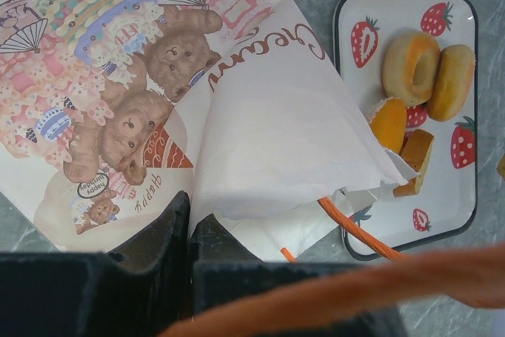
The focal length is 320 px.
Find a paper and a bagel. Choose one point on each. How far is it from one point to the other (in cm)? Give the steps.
Paper: at (119, 94), depth ≈ 28.9 cm
Bagel: at (412, 58), depth ≈ 40.0 cm
Offset across the image ≈ 34.6 cm
Depth offset = 40.0 − 28.9 = 11.1 cm
Distance = √(offset across the image² + depth offset²) = √(34.6² + 11.1²) = 36.3 cm
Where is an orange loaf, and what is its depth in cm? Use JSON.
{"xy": [387, 118], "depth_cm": 38.0}
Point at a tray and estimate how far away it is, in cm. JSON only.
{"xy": [409, 221], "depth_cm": 47.3}
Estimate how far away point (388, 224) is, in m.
0.458
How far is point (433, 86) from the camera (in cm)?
41.6
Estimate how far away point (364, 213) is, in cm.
44.2
